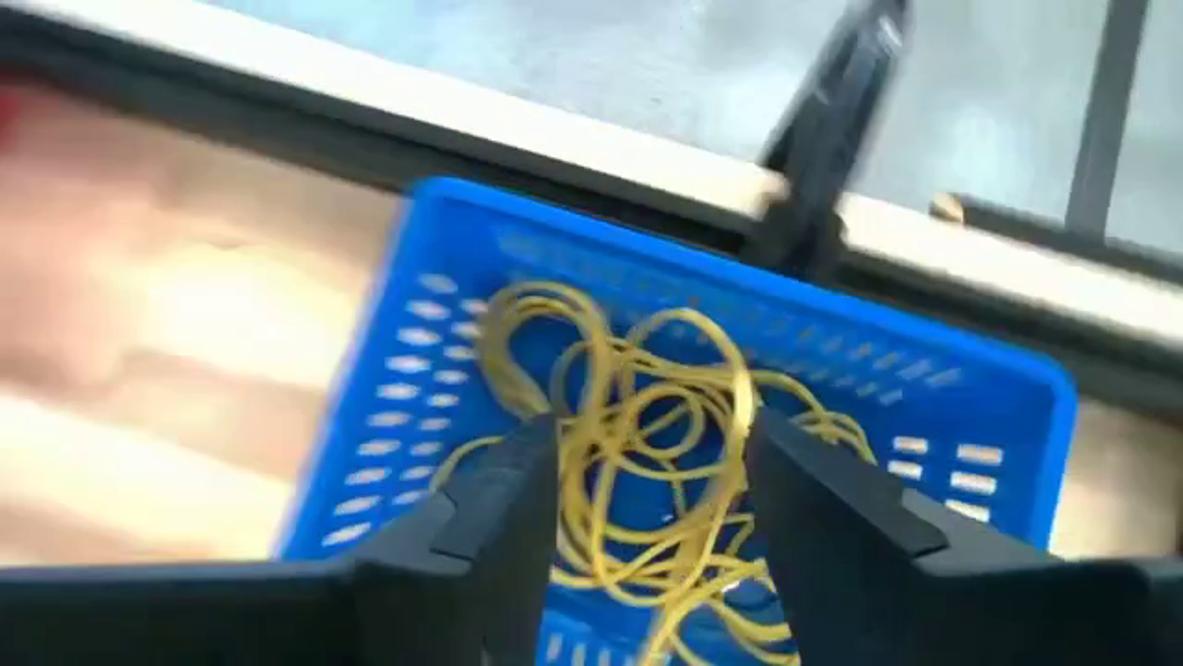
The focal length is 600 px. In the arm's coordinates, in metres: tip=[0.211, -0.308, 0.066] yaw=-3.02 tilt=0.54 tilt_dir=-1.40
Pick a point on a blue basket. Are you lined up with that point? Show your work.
Blue basket: at (703, 461)
Going straight down, the gripper lands at: (646, 439)
Error right in the picture ~ 0.016 m
Error up in the picture ~ -0.006 m
Picture right, in the arm's axes = (cos(yaw), sin(yaw)) = (cos(-3.02), sin(-3.02)) = (-0.993, -0.121)
Picture up, in the arm's axes = (-sin(yaw), cos(yaw)) = (0.121, -0.993)
Move = error right * picture right + error up * picture up = 0.016 * (-0.993, -0.121) + (-0.006) * (0.121, -0.993) = (-0.017, 0.004) m
Goal = tip + move = (0.211, -0.308) + (-0.017, 0.004) = (0.194, -0.304) m
Distance to move = sqrt((-0.017)**2 + 0.004**2) = 0.017 m
Lined up (within 0.02 m)? 0.017 < 0.02, so yes
